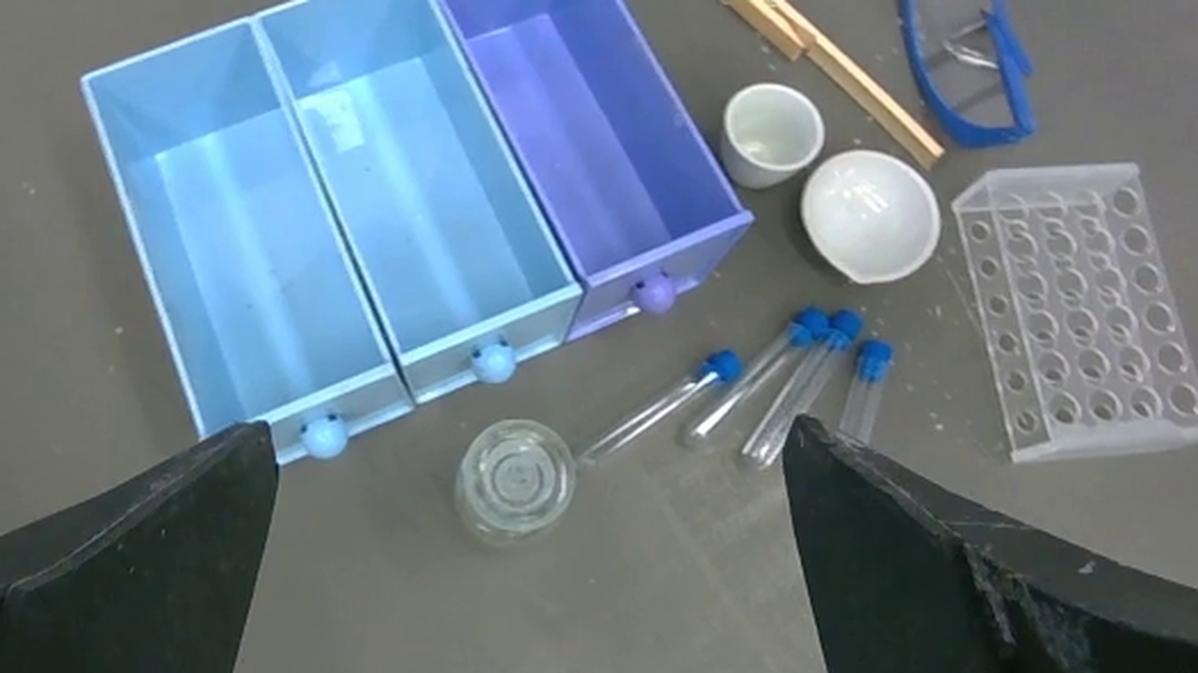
Standing equally far from each, which of the blue three-compartment plastic organiser at [343, 238] or the white dish at [870, 213] would call for the shorter focal length to fill the shot? -> The blue three-compartment plastic organiser.
If the white dish at [870, 213] were tagged 'small' and the blue three-compartment plastic organiser at [343, 238] tagged 'large', would the tags be wrong? -> No.
Would cropping away the right half of the photo leave the blue three-compartment plastic organiser at [343, 238] in it? -> Yes.
